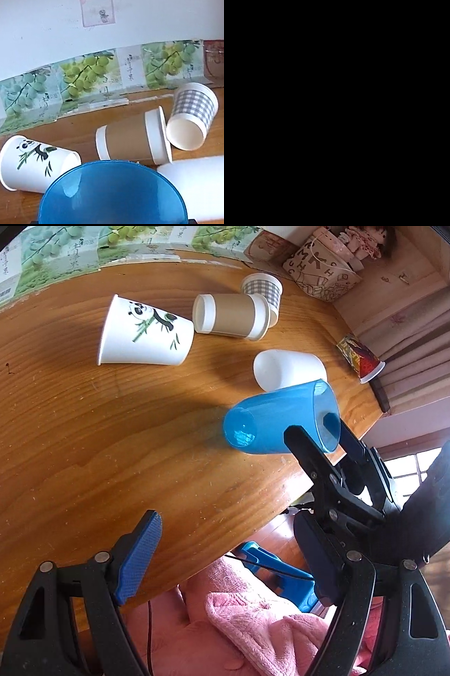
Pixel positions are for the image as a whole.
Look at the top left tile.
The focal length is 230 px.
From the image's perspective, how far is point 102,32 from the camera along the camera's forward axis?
1.691ft

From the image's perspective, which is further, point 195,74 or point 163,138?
point 195,74

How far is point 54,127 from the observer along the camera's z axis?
44.5 cm

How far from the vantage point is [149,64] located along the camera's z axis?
552mm

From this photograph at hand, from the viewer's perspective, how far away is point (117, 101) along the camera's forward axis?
0.492 meters

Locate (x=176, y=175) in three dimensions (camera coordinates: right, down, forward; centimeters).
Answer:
(5.4, 5.2, 18.2)

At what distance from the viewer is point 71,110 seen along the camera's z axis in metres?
0.504

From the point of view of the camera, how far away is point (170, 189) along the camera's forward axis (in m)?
0.112

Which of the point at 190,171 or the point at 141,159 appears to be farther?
the point at 141,159

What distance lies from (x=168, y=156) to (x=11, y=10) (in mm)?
474

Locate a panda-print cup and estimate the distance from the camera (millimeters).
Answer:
(36, 165), 237 millimeters

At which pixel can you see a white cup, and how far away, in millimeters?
[215,190], 163 millimeters

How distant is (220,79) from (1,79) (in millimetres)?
549

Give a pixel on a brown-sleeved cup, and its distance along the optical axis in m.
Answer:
(133, 138), 0.257 m

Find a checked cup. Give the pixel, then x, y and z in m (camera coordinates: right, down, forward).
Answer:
(192, 116), at (0.101, 0.003, 0.278)

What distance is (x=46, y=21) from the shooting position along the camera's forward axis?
19.38 inches

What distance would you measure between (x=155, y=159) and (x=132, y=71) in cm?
33.8

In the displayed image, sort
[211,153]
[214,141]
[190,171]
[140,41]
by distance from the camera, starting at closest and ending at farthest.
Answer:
[190,171], [211,153], [214,141], [140,41]

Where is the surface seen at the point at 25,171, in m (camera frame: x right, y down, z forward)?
(-0.096, 0.062, 0.236)

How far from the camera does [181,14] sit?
50.6 centimetres

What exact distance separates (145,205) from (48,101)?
0.485m
